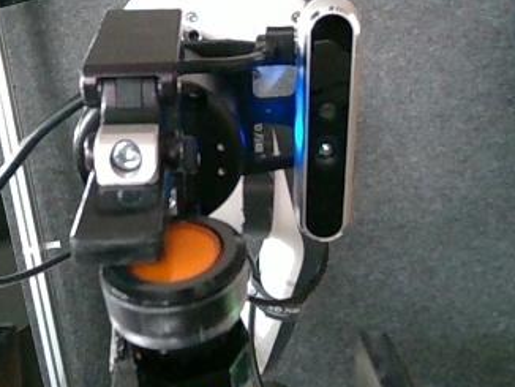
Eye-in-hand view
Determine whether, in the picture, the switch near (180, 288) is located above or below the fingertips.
above

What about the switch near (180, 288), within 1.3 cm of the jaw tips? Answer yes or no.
no

